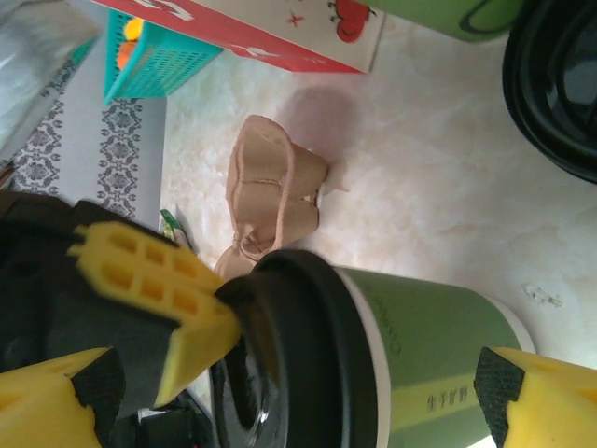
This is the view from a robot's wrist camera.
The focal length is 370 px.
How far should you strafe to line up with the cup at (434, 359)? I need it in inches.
right by 1.7in
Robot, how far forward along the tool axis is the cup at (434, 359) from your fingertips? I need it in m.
~0.018m
